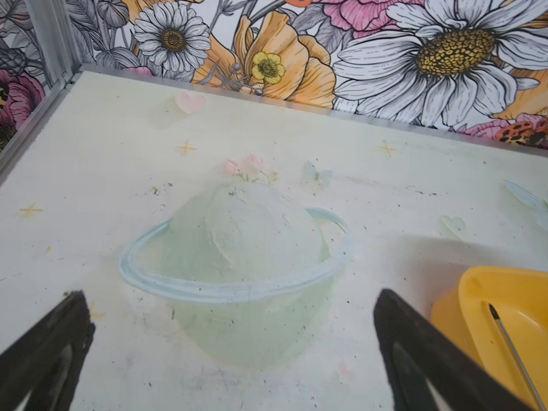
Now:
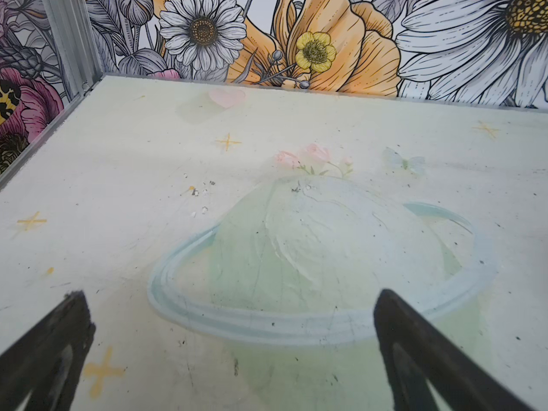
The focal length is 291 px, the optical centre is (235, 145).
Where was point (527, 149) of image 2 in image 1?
[409, 168]
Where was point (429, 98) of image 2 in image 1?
[356, 112]
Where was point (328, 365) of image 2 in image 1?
[230, 314]
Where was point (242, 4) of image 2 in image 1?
[208, 23]
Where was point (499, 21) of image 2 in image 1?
[411, 63]
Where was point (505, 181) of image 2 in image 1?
[383, 194]
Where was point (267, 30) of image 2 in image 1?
[228, 46]
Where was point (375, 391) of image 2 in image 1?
[254, 329]
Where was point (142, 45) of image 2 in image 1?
[117, 44]
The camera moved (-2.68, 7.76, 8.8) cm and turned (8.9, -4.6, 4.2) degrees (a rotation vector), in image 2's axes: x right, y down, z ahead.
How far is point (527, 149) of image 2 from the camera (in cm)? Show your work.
In image 1: (409, 168)
Lens distortion: small
Corrected for the turn = (409, 168) rotated by (-8.9, 4.6, -4.2) degrees = (450, 202)
Parallax in x = 450 - 527 = -77 px
Pixels from centre = 450 - 235 = 215 px
Depth = (focal length * move right - pixels from centre * move ahead) / parallax = (291 * (-2.68) - 215 * 8.8) / (-77) = (-779.88 - 1892) / (-77) = -2671.88 / (-77) = 34.7 cm
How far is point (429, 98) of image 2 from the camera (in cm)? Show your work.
In image 1: (356, 112)
Lens distortion: small
Corrected for the turn = (356, 112) rotated by (-8.9, 4.6, -4.2) degrees = (382, 147)
Parallax in y = 147 - 98 = 49 px
Pixels from centre = 147 - 145 = 2 px
Depth = (focal length * move down - pixels from centre * move ahead) / parallax = (291 * 7.76 - 2 * 8.8) / 49 = (2258.16 - 17.6) / 49 = 2240.56 / 49 = 45.7 cm
